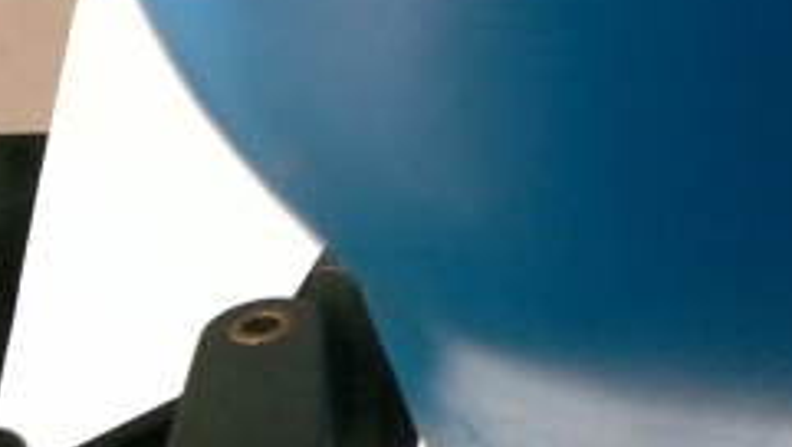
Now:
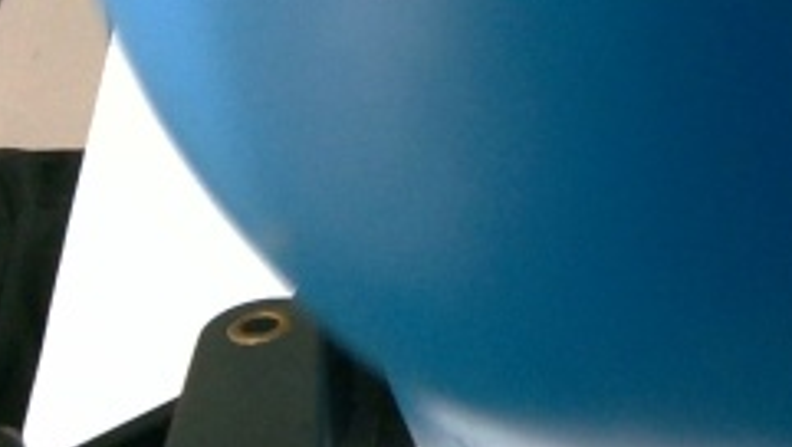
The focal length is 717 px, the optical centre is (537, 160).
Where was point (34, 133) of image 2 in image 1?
[2, 125]
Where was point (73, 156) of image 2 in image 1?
[39, 140]
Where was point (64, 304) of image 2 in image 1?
[35, 269]
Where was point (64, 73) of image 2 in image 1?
[32, 69]
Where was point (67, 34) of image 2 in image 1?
[34, 29]
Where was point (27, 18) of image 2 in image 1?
out of view
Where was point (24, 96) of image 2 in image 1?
out of view
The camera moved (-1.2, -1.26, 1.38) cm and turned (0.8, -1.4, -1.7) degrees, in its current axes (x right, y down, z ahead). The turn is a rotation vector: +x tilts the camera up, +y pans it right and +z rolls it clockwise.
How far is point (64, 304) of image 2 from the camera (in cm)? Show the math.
Match in image 1: (35, 269)
Lens distortion: small
Without the rotation = (35, 269) rotated by (-0.8, 1.4, 1.7) degrees = (57, 263)
Parallax in y = 263 - 304 = -41 px
Pixels from centre = 263 - 160 = 103 px
Depth = (focal length · move down - pixels from centre · move ahead) / parallax = (717 · (-1.26) - 103 · 1.38) / (-41) = (-903.42 - 142.14) / (-41) = -1045.56 / (-41) = 25.5 cm
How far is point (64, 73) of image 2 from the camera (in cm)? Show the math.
Match in image 1: (32, 69)
Lens distortion: small
Without the rotation = (32, 69) rotated by (-0.8, 1.4, 1.7) degrees = (61, 66)
Parallax in y = 66 - 73 = -7 px, too small to triangulate
Depth ≈ 102.5 cm
